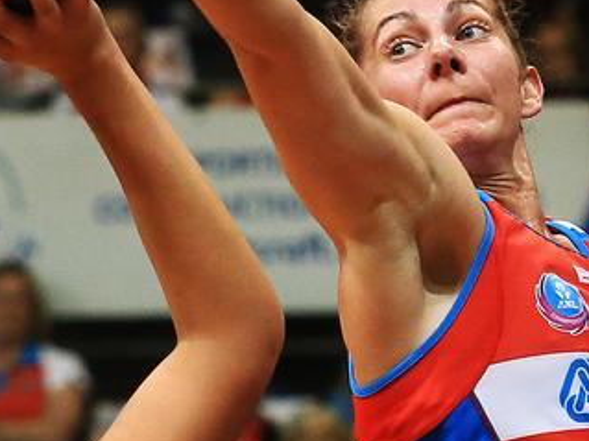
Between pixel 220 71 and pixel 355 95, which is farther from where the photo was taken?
pixel 220 71

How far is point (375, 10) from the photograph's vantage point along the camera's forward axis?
6786mm

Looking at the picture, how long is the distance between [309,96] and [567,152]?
10448 millimetres

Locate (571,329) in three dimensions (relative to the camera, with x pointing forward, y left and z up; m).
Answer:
(5.92, -0.42, -0.16)

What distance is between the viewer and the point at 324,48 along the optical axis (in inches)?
214

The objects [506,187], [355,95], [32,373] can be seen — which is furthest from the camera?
[32,373]

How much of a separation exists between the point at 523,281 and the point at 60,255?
33.0ft

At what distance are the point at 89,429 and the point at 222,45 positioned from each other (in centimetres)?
385

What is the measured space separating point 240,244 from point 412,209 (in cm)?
103

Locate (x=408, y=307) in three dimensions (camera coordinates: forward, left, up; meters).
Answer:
(5.76, -0.17, -0.13)

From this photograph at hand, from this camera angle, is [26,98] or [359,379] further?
[26,98]

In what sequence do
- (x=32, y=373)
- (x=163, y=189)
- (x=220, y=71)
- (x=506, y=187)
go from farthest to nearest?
(x=220, y=71), (x=32, y=373), (x=506, y=187), (x=163, y=189)

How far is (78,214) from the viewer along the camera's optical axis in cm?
1589

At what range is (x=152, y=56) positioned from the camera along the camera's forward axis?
17285 mm

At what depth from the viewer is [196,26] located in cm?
1887

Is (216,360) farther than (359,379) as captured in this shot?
No

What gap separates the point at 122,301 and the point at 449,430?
1036 centimetres

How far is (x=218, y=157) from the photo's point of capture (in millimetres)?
15845

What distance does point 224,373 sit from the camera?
15.5ft

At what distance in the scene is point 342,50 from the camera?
5542 mm

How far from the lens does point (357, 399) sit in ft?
19.5

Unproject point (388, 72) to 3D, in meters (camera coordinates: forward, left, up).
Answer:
(6.62, -0.16, 0.25)

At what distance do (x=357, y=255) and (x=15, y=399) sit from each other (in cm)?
912
